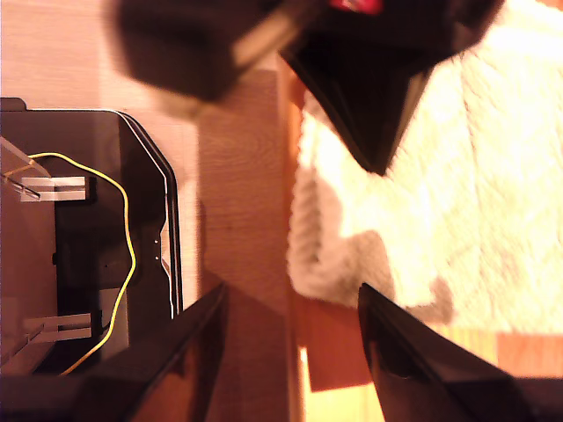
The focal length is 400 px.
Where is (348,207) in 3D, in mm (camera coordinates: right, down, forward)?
(24, -1, 158)

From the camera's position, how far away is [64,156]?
0.717 m

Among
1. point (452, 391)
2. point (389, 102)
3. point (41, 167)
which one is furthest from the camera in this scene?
point (41, 167)

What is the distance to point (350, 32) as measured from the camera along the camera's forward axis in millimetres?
92

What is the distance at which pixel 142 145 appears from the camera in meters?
0.758

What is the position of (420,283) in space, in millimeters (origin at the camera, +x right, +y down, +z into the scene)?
(54, 30, 163)

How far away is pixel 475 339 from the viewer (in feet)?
0.550

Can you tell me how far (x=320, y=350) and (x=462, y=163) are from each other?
9.8cm

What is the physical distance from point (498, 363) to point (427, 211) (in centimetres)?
7.1

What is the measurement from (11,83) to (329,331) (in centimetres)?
86.7

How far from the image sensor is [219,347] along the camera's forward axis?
0.117 meters

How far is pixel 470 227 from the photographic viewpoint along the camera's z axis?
16.9cm

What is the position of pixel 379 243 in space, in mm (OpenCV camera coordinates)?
(37, 13, 160)

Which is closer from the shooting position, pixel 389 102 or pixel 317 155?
pixel 389 102

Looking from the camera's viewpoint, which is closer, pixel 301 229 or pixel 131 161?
pixel 301 229

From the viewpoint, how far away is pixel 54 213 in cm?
70.4

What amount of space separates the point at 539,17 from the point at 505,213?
0.311 feet

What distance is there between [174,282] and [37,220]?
253 millimetres

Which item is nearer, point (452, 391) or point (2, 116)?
point (452, 391)

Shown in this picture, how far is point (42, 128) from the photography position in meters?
0.718

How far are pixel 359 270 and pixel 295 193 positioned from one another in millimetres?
39

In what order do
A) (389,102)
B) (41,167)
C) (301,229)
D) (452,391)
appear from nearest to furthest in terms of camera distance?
(452,391), (389,102), (301,229), (41,167)

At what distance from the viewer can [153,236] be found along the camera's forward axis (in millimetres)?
753
